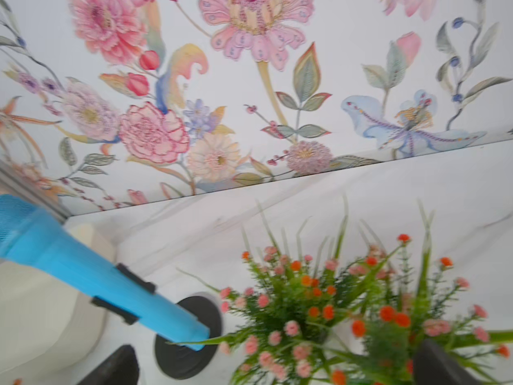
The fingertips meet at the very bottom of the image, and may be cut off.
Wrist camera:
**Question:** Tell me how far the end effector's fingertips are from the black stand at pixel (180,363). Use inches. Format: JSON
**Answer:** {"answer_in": 14.1}

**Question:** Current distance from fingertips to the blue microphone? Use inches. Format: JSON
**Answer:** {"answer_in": 9.8}

